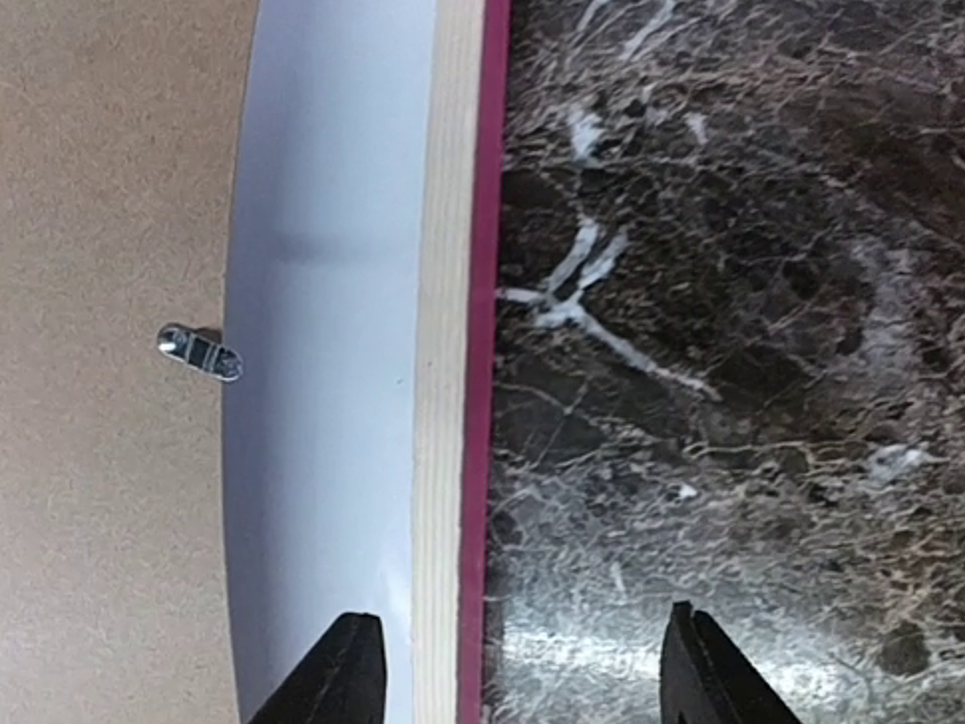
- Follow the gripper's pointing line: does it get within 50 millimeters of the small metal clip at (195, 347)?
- no
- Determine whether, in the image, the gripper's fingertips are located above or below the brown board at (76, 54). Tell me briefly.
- The gripper's fingertips appear below the brown board at (76, 54) in the image.
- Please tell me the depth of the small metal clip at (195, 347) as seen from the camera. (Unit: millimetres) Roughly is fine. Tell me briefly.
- Approximately 152 millimeters.
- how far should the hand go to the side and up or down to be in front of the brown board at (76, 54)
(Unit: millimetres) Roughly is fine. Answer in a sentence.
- I'd say 116 millimeters left and 83 millimeters up.
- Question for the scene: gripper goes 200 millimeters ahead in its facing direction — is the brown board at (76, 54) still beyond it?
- no
